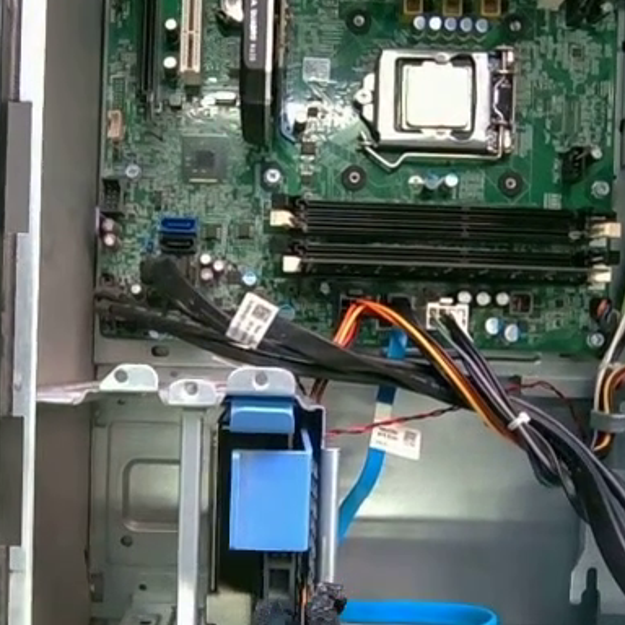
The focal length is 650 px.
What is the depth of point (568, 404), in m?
0.315
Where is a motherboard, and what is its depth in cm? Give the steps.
Location: (326, 140)
Edges: (103, 153), (612, 167)
Apparent size = √((612 − 103)² + (167 − 153)²) = 509 px
True size ≈ 24.2 cm
Depth = focal length × true size / apparent size = 650 × 24.2 / 509 = 30.9 cm
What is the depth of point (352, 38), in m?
0.304
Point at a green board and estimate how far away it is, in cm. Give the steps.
Location: (565, 62)
Edges: (103, 147), (612, 168)
Apparent size = √((612 − 103)² + (168 − 147)²) = 509 px
True size ≈ 24.2 cm
Depth = focal length × true size / apparent size = 650 × 24.2 / 509 = 30.9 cm
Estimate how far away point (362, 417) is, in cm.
29.4
